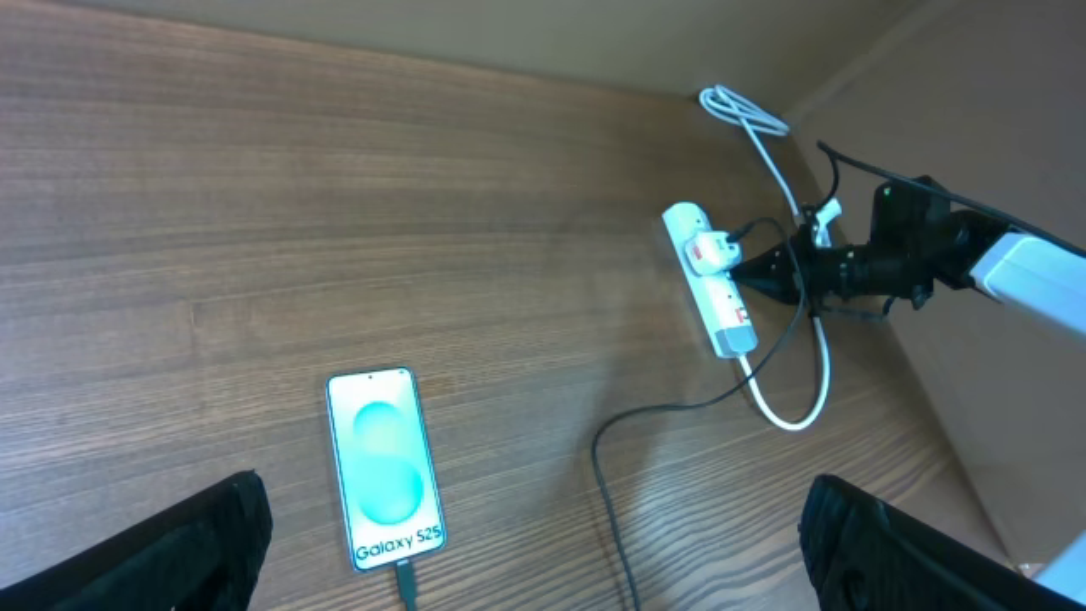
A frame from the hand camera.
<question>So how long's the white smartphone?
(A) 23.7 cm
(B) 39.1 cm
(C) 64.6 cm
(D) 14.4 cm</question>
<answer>D</answer>
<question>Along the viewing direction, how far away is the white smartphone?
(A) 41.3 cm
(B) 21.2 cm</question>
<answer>A</answer>
